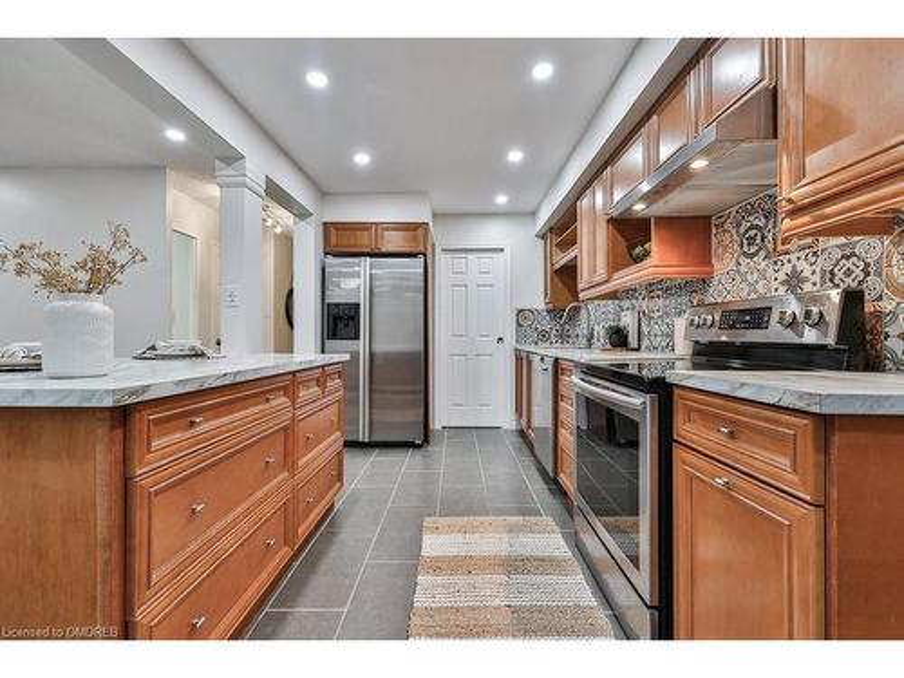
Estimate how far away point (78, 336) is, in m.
1.160
